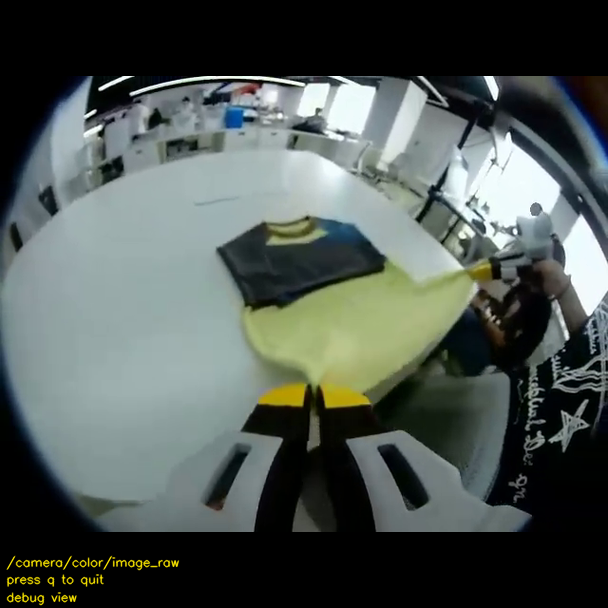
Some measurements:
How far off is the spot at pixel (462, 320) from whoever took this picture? 73.8 cm
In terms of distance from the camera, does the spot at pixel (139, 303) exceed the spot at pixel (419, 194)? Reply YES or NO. NO
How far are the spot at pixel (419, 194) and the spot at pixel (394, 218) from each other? 437.0 cm
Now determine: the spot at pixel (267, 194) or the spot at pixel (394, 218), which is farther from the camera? the spot at pixel (394, 218)
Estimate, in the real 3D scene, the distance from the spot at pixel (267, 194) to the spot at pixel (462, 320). 94.0 cm
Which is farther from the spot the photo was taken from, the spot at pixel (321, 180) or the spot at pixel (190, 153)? the spot at pixel (190, 153)
